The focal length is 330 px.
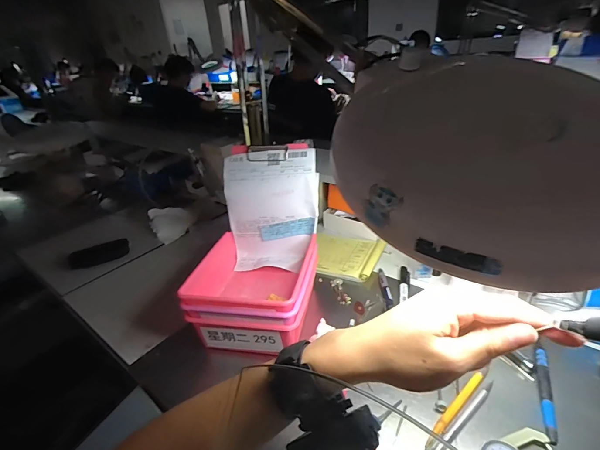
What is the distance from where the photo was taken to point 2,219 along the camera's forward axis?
84.3cm

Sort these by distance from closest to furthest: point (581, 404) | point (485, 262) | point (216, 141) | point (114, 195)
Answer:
point (485, 262), point (581, 404), point (216, 141), point (114, 195)

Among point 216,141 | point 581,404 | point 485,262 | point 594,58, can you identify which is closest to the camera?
point 485,262

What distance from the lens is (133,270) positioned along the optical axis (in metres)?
0.69

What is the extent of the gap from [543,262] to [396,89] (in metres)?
0.16

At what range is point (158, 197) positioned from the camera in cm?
95.1

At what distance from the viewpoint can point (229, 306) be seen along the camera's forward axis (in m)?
0.40

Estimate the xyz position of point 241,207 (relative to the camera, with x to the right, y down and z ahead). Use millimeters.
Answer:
(-95, -29, 539)

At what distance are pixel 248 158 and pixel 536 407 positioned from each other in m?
0.48

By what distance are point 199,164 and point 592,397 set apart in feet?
2.72

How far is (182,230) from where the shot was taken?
75.6 centimetres

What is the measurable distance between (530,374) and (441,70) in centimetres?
35.9

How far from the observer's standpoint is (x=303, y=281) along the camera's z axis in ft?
1.43

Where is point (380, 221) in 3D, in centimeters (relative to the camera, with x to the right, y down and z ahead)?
(4.8, -0.2, 19.8)

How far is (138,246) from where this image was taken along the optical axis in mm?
720

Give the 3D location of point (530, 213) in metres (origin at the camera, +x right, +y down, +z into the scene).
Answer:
(0.129, -0.006, 0.186)

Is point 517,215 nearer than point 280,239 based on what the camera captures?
Yes

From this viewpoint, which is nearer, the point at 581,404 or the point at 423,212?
the point at 423,212

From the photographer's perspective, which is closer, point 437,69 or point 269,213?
point 437,69

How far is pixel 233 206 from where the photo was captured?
21.28 inches

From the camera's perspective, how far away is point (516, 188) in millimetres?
193

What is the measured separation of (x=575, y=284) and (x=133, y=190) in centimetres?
112.7

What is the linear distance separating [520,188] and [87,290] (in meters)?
0.71
